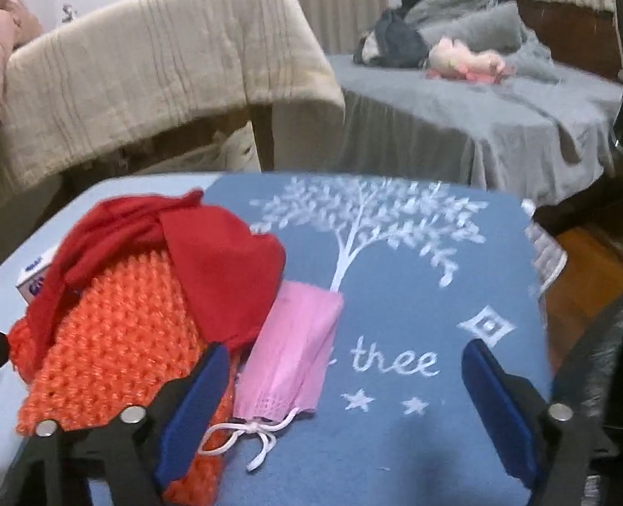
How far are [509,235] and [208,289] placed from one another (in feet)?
0.737

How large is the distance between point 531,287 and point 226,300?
19.8 cm

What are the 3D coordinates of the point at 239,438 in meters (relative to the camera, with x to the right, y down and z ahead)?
(-0.037, 0.088, 0.145)

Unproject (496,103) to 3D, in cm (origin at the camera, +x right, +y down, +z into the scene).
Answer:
(46.6, -38.9, 72.3)

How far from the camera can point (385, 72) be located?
1.210m

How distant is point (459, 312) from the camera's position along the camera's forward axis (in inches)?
7.33

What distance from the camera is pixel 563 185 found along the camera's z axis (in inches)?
31.43

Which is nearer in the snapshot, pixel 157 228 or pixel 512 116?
pixel 157 228

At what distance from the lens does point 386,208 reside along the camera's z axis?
11.29 inches

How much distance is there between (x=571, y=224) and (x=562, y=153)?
37.1 cm

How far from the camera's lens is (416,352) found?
0.171 meters

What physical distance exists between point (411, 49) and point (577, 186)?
960 millimetres

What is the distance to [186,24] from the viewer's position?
1.523 ft

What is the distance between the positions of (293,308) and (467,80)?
1078mm

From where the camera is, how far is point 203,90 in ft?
1.781

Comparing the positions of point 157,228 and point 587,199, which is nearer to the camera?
point 157,228

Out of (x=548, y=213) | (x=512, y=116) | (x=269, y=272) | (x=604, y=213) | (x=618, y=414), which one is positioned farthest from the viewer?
(x=604, y=213)

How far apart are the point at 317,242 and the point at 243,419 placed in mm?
150

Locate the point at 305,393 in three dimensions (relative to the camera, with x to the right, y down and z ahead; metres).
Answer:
(-0.004, 0.066, 0.151)

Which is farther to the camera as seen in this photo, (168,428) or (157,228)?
(157,228)

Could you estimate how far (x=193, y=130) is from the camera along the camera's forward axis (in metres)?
2.150

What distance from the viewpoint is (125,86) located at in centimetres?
48.6

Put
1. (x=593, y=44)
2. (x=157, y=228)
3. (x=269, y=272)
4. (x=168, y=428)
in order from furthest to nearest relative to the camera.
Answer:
(x=593, y=44), (x=269, y=272), (x=157, y=228), (x=168, y=428)
